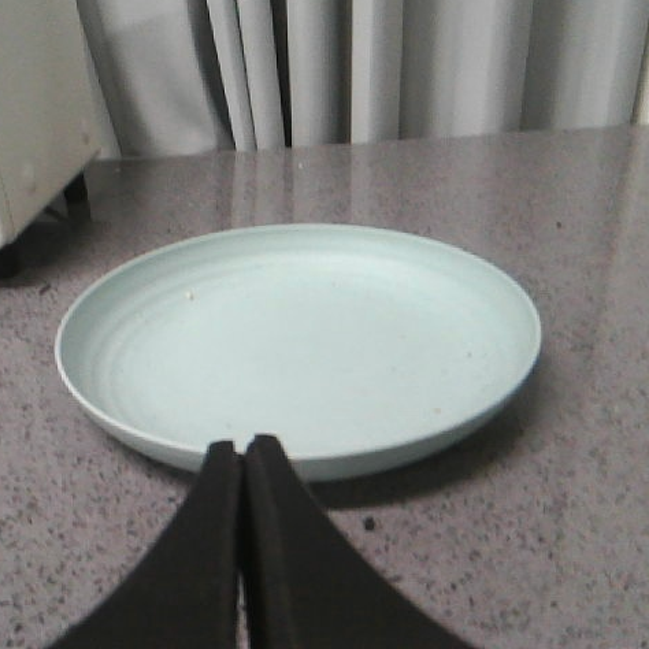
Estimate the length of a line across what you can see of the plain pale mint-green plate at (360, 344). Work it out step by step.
True span ≈ 18.6 cm
Opposite edges: (56, 352), (537, 352)
Apparent span = 537 - 56 = 481 px
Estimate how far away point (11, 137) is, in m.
0.379
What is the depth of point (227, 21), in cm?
59.3
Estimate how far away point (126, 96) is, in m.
0.643
